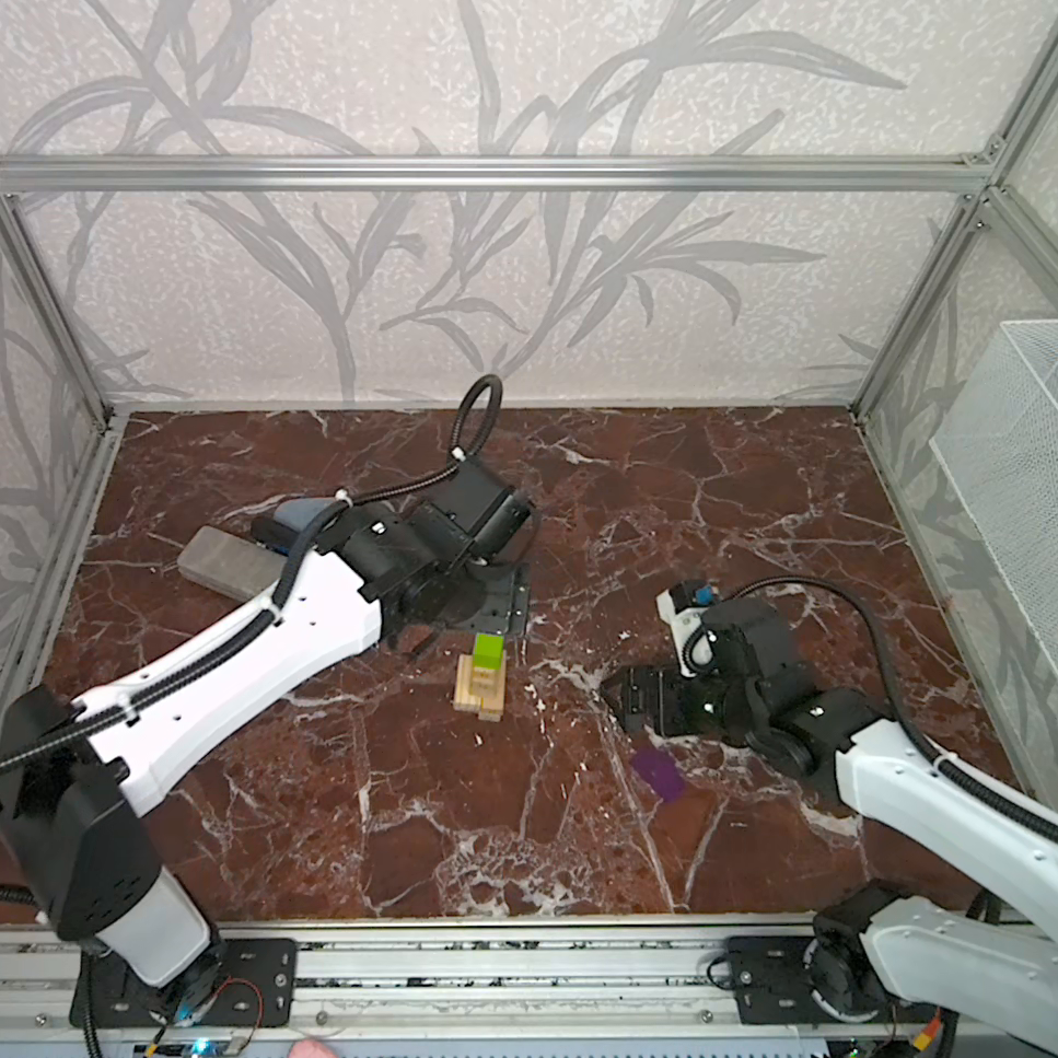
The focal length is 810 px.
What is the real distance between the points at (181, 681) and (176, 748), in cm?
3.6
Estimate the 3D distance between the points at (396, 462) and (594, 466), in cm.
28.9
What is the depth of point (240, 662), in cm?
47.1
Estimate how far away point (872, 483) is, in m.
1.159
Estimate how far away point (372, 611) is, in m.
0.513
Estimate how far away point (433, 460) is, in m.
1.181
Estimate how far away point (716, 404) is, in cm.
128.3
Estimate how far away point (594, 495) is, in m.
1.140
